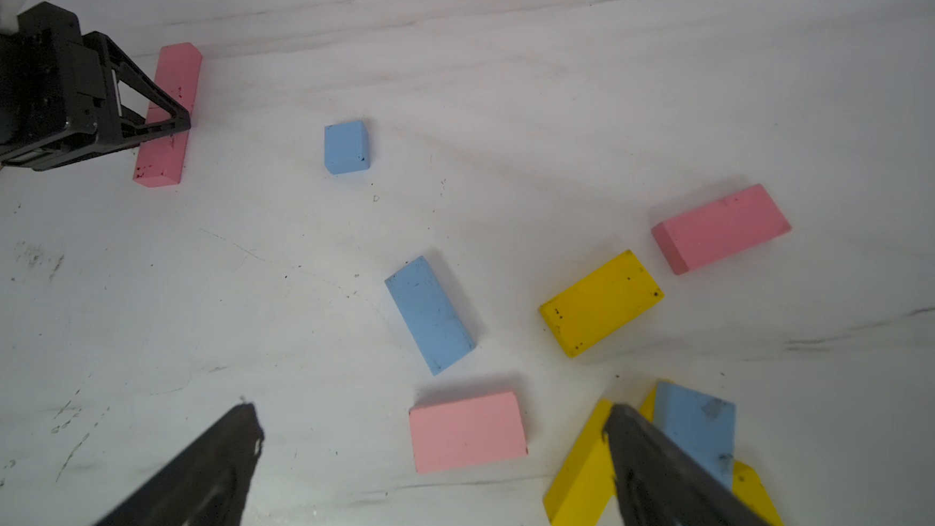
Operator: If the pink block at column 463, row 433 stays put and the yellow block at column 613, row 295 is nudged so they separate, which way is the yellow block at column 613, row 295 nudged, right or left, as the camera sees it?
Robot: right
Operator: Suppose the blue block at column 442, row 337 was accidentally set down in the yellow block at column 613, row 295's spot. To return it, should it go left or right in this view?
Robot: left
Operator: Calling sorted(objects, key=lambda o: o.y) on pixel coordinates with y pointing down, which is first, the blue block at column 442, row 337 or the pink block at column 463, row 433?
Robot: the blue block
